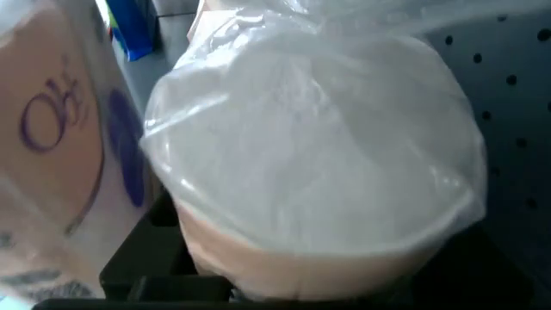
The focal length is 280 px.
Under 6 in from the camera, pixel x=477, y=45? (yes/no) No.
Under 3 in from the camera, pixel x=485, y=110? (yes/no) No.
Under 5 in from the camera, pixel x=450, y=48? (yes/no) No.
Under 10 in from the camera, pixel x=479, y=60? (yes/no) Yes.
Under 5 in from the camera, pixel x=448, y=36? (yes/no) No.
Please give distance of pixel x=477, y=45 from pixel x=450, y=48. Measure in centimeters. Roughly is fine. 2
